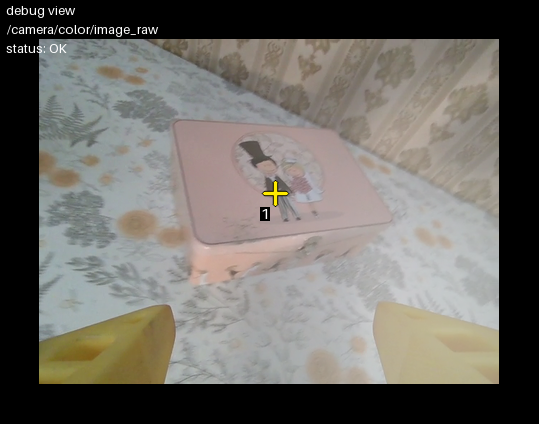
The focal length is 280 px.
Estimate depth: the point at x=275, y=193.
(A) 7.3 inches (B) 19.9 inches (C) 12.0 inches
C
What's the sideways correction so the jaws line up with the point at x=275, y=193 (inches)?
Right 0.2 inches
